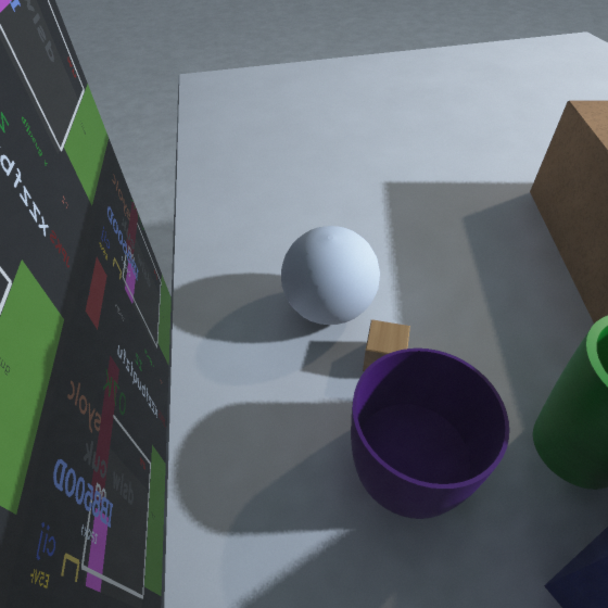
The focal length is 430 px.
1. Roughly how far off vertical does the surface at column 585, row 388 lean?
~2 deg
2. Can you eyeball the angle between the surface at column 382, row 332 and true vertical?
~90 deg
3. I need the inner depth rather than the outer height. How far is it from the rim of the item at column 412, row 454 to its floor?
~1.8 inches
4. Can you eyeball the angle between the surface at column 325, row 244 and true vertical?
~79 deg
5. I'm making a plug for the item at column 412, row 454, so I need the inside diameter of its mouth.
~2.4 inches
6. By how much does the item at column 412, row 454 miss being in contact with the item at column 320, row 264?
~1.9 inches
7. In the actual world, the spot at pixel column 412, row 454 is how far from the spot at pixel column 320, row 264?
~4.3 inches
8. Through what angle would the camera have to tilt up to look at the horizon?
~48 deg
